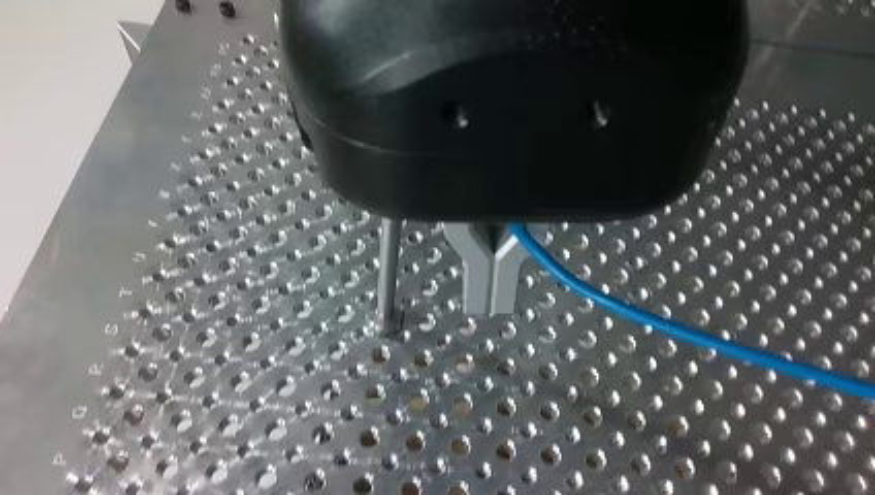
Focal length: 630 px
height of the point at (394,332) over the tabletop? 0 centimeters.
